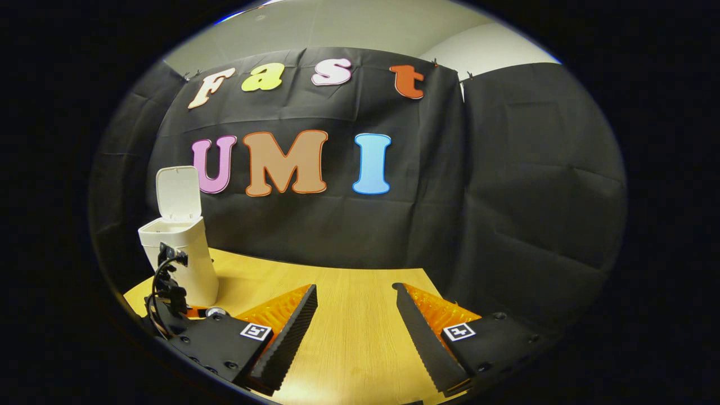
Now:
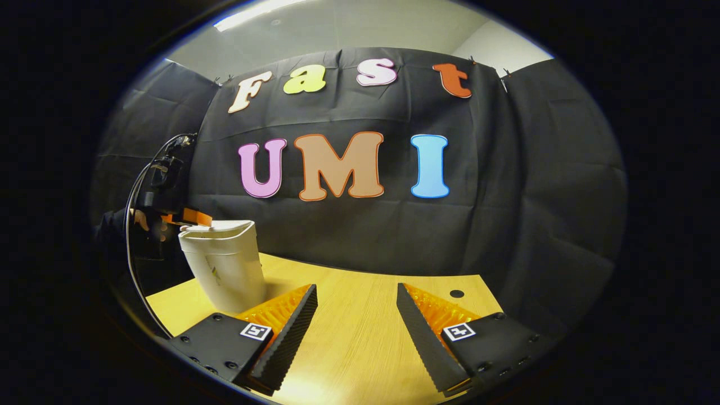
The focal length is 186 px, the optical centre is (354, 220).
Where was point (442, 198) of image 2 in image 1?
[383, 194]
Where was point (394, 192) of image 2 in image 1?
[336, 188]
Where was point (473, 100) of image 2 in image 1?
[424, 101]
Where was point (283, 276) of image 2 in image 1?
[233, 270]
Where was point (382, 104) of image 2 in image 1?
[330, 103]
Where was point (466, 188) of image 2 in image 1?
[406, 185]
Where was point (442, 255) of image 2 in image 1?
[384, 249]
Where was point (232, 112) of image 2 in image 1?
[191, 108]
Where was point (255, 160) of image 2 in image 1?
[207, 156]
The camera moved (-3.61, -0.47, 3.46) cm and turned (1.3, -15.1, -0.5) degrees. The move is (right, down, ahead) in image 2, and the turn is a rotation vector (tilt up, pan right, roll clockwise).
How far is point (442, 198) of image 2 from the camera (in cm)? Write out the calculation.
Same point in image 1: (383, 194)
Lens distortion: too large to triangulate
Depth: about 68.0 cm
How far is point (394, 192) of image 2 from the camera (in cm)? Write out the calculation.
Same point in image 1: (336, 188)
Lens distortion: small
With the camera's turn undone = (336, 188) rotated by (-1.3, 15.1, 0.5) degrees = (386, 192)
Disparity in x = 386 - 394 = -8 px, too small to triangulate
Depth: about 71.8 cm
